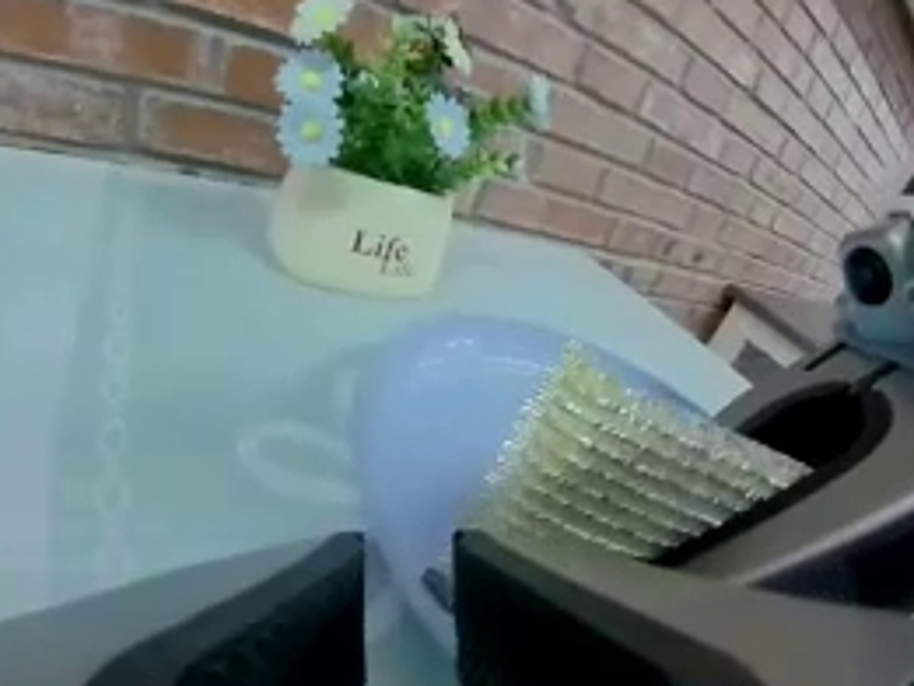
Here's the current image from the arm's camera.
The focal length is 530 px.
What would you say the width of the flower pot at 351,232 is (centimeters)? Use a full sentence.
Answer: The real width of the flower pot at 351,232 is roughly 7 centimeters.
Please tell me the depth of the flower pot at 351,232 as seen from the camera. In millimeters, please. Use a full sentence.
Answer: The flower pot at 351,232 sits 318 millimeters from the camera.
